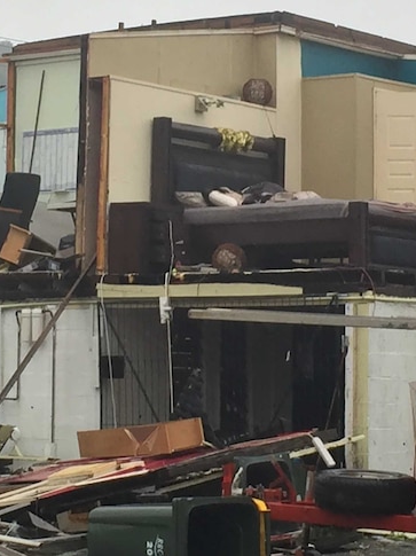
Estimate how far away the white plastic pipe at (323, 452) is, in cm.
1246.1
